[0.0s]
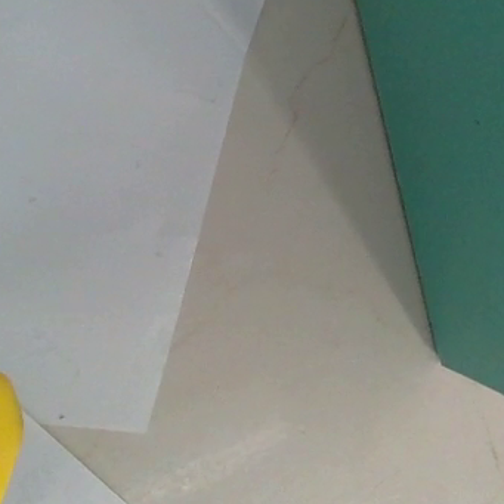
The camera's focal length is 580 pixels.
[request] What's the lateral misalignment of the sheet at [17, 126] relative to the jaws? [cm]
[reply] I need to move sideways to line up with the sheet at [17, 126], and the move is 10.8 centimeters to the left.
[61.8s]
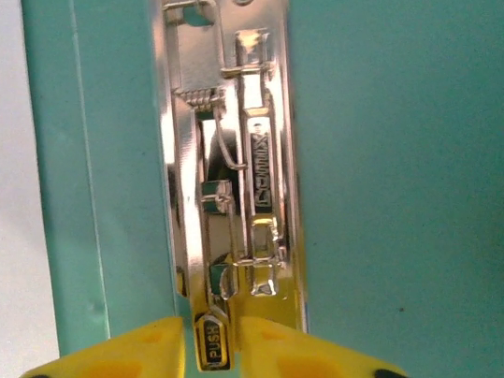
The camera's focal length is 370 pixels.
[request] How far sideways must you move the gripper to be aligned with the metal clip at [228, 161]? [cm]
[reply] With respect to the gripper tips, the lateral displacement of the metal clip at [228, 161] is 0.4 centimeters to the right.
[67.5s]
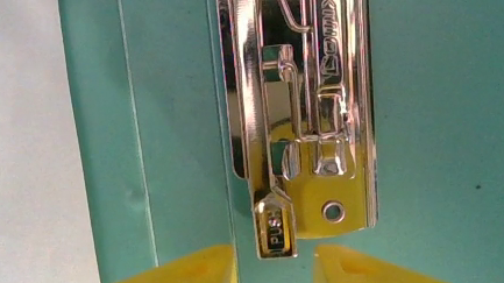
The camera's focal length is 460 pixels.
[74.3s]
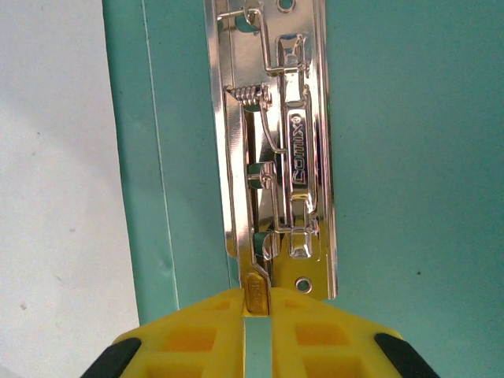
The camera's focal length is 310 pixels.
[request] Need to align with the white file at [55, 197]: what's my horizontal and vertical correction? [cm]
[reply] The gripper is lined up with the white file at [55, 197] once it moves 7.1 centimeters to the left and 2.2 centimeters up.
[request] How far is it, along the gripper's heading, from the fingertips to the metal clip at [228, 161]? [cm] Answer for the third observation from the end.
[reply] In the gripper's forward direction, the gap from the tips to the metal clip at [228, 161] measures 1.7 centimeters.
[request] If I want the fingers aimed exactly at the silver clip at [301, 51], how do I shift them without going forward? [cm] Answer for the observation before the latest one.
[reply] The lateral and vertical move bringing the gripper in line with the silver clip at [301, 51] is 0.6 centimeters to the right and 3.6 centimeters up.
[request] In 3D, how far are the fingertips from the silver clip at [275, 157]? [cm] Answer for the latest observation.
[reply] The Euclidean distance from the gripper fingertips to the silver clip at [275, 157] is 4.5 centimeters.
